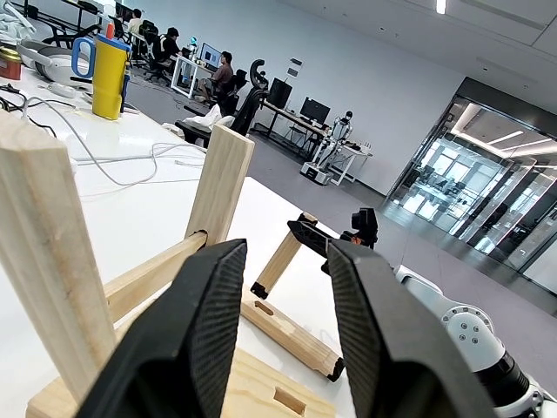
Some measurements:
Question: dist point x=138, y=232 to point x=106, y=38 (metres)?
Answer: Around 0.638m, point to point.

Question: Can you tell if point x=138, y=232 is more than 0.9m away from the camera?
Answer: nope

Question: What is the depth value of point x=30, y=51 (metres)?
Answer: 0.823m.

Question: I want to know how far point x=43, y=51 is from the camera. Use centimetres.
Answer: Its depth is about 84.1cm.

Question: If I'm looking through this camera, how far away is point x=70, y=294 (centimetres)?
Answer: 11.3cm.

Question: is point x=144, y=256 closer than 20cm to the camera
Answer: nope

